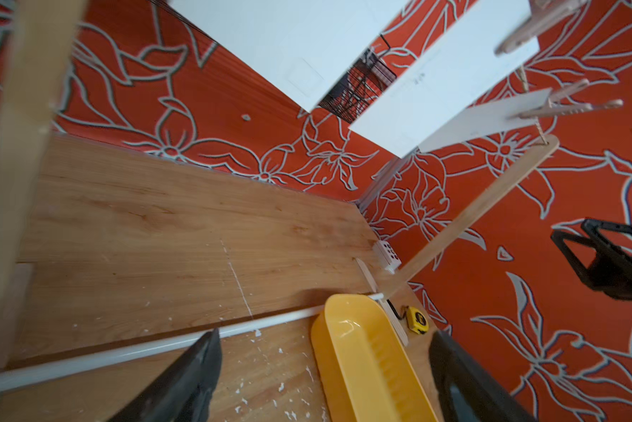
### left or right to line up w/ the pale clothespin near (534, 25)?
right

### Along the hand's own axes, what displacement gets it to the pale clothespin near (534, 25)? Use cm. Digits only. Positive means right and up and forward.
+15.5, +12.0, +15.3

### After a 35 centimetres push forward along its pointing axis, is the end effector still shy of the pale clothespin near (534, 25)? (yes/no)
no

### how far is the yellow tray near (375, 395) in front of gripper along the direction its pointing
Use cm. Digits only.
16.7

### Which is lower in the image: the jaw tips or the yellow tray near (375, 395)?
the yellow tray near (375, 395)

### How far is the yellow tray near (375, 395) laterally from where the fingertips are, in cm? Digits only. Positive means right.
+8.5

